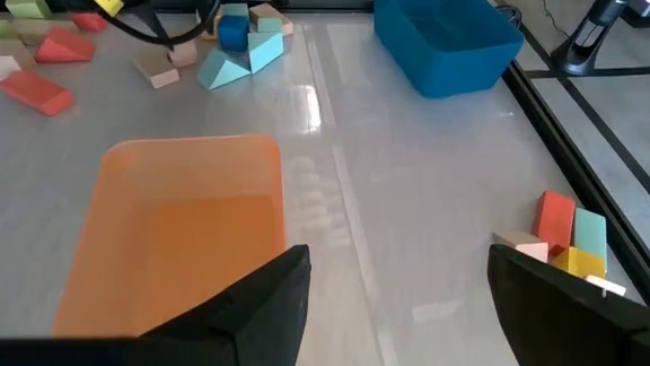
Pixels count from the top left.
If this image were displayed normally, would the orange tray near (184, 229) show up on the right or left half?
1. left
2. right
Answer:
1.
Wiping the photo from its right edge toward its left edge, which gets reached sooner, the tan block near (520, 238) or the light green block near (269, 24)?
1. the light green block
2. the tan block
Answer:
2.
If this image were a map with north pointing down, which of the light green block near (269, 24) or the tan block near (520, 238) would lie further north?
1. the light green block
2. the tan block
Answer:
2.
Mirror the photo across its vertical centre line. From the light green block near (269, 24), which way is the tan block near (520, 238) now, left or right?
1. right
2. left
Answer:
2.
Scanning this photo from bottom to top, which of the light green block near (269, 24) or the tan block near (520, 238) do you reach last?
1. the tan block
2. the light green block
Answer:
2.
